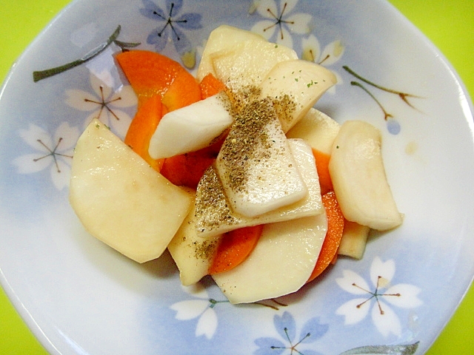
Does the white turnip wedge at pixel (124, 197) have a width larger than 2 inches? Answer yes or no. no
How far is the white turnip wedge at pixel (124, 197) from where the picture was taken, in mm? about 186 millimetres
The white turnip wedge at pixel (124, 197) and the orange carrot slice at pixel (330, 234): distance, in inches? about 2.5 inches
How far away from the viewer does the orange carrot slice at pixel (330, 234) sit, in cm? about 19.0 centimetres
